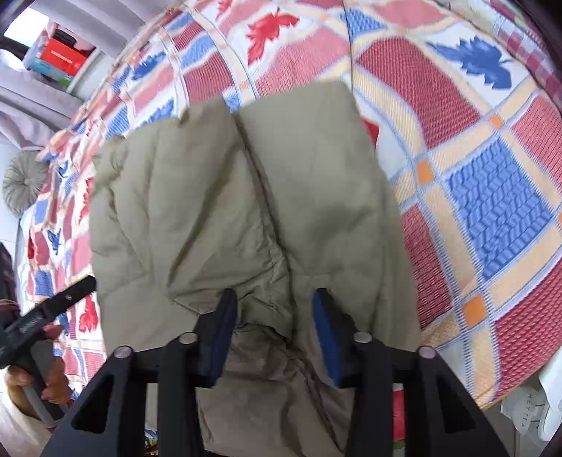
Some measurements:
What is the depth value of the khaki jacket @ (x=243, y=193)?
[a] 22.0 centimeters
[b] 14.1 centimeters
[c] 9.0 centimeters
[b]
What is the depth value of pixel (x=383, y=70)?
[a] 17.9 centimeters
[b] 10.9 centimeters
[a]
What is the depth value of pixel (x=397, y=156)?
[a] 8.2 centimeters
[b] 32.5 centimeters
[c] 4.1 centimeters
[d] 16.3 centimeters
[d]
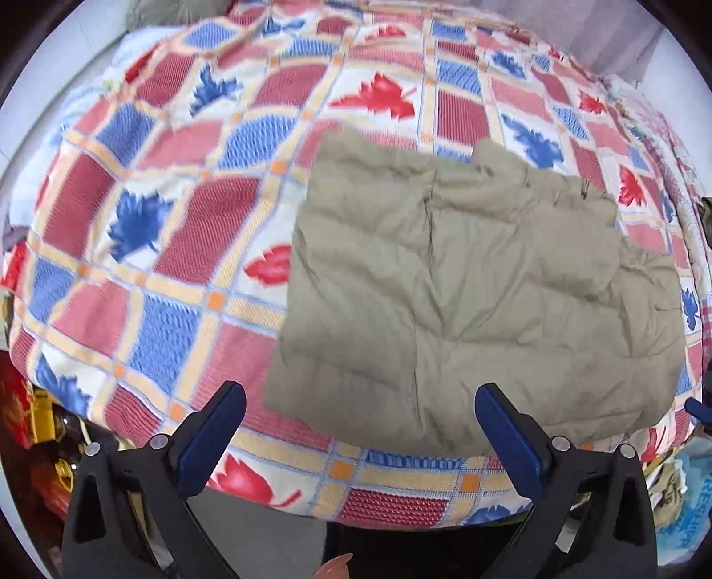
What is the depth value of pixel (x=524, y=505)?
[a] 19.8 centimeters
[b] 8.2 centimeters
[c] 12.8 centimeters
[a]
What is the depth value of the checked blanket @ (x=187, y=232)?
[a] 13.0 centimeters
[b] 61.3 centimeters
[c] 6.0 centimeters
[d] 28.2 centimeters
[d]
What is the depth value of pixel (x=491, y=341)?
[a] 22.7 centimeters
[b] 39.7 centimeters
[a]
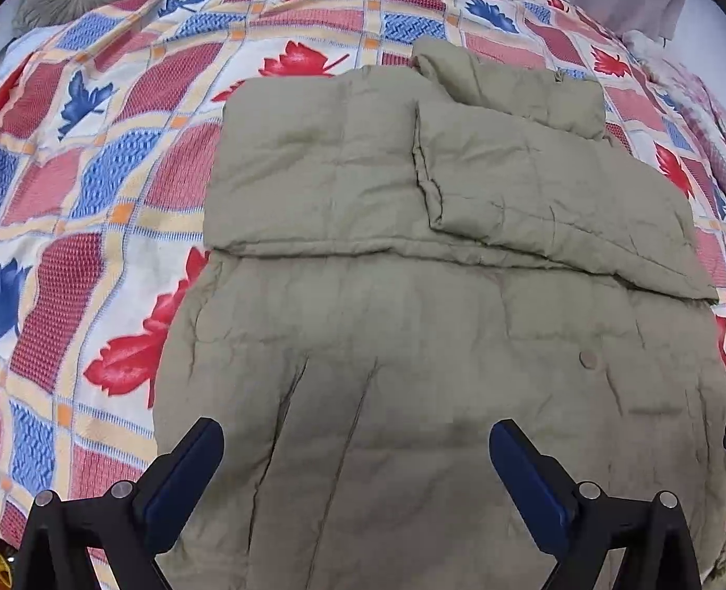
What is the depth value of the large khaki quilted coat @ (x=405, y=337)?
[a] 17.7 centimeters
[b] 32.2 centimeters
[a]
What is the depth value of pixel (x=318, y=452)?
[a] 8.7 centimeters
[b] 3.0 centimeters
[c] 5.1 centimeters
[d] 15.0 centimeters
[d]
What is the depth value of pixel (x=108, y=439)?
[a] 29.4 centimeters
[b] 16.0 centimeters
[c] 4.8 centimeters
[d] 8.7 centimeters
[b]
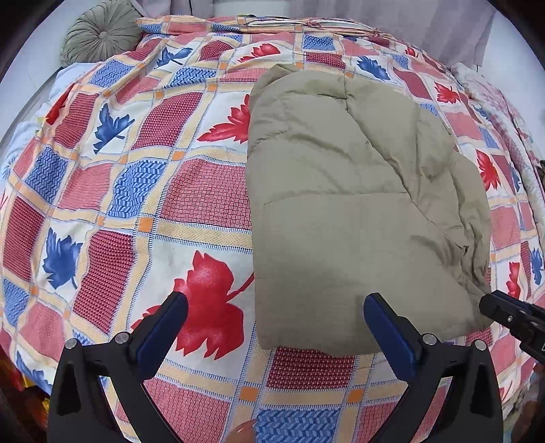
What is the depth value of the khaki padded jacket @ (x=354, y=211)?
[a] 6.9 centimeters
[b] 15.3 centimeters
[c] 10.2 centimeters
[b]
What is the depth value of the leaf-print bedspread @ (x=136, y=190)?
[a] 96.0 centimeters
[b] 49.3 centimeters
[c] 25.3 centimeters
[c]
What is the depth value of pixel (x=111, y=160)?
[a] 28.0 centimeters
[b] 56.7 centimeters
[a]
